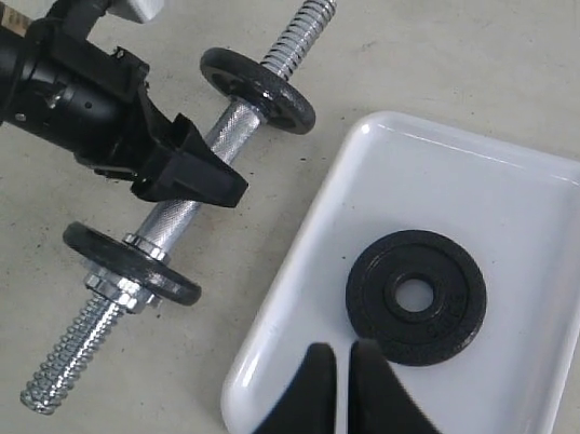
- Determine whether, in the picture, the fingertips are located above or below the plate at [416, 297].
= below
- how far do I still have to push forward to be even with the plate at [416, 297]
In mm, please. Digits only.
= 227
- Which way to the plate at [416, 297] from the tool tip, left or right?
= right
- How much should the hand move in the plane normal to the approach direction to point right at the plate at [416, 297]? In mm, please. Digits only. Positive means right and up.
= (53, -95)
